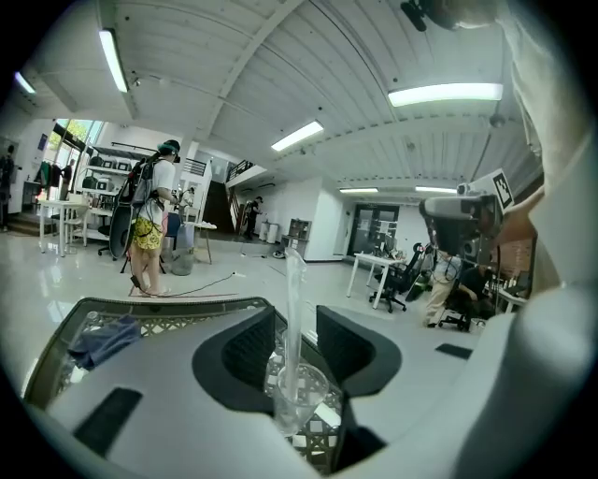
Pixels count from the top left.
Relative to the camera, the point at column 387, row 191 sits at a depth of 404 cm.
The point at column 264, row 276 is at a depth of 259 cm.
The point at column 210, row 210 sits 621 cm from the camera.
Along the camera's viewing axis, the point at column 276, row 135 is 263 cm out.
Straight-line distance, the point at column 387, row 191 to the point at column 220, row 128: 502 cm.
